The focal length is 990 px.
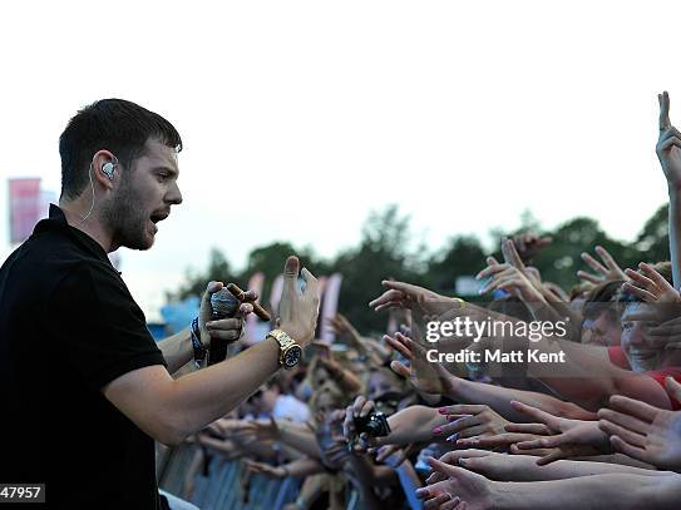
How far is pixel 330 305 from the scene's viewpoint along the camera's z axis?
20.8 meters

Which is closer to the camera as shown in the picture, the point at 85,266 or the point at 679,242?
the point at 85,266

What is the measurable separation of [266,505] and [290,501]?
33 centimetres

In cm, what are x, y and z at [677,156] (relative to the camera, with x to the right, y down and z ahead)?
(138, -41, 405)

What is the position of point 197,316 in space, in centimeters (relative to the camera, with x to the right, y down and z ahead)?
(-50, 21, 346)

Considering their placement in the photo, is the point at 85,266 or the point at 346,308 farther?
the point at 346,308

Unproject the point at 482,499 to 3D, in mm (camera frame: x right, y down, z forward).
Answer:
(454, 784, 3171)

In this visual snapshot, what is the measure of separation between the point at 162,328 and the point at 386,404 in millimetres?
6633

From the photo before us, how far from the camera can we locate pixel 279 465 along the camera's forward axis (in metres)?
8.77

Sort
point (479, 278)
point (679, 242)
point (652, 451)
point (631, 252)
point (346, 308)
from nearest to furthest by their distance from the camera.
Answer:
point (652, 451), point (679, 242), point (479, 278), point (631, 252), point (346, 308)

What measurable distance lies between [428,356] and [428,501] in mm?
748

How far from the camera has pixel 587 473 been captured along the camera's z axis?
3.49 metres

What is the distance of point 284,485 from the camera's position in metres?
9.01

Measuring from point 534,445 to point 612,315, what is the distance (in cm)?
157

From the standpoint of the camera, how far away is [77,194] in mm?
2972

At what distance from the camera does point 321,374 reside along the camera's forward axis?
7903mm

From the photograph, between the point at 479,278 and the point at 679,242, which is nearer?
the point at 679,242

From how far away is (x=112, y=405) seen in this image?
269cm

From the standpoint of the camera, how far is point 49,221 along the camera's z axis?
2.95 metres

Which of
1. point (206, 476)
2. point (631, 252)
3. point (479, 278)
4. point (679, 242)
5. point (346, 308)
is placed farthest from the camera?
point (346, 308)

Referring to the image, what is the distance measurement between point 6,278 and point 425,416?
2395 mm

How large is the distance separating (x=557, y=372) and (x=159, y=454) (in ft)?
13.1

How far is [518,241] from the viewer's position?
5662mm
